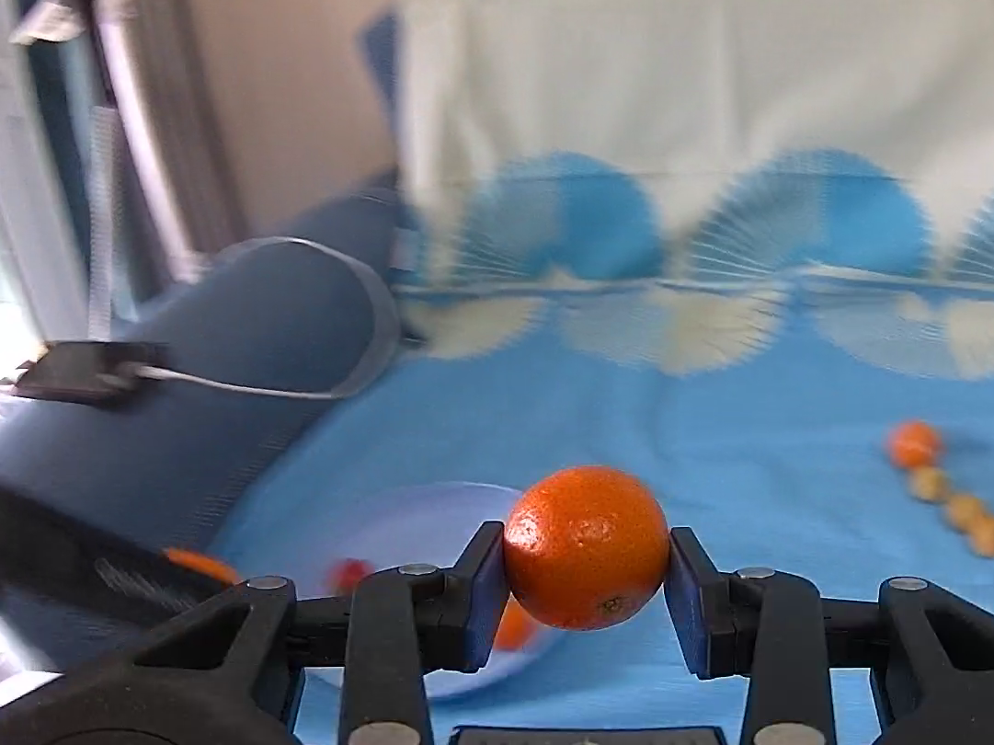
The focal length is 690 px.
Which side of the image would the plate near (419,524) move toward on its way to the orange near (588,532), the left or the right?
Answer: right
To reach where the plate near (419,524) sits, must the orange near (588,532) move closer to the camera or farther from the camera?
Answer: farther
Compared with 2cm, is the orange near (588,532) narrower?
Answer: No
